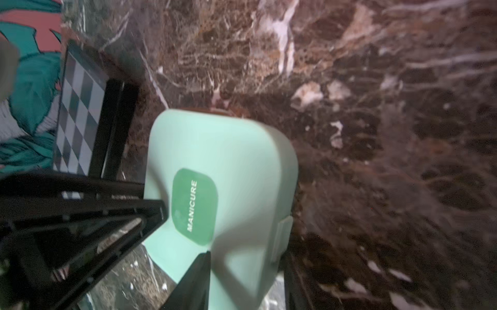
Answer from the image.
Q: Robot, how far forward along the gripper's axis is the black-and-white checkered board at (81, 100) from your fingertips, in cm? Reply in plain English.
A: The remaining forward travel before the fingers are even with the black-and-white checkered board at (81, 100) is 14.5 cm.
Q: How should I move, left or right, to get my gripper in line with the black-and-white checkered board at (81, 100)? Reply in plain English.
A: For alignment with the black-and-white checkered board at (81, 100), the direction of travel is left.
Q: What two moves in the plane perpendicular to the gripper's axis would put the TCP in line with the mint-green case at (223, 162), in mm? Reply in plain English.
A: To line the gripper up with the mint-green case at (223, 162) in its own frame, it should move 13 mm left and 45 mm up.
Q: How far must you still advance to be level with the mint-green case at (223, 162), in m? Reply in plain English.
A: In the gripper's forward direction, the gap from the tips to the mint-green case at (223, 162) measures 0.020 m.
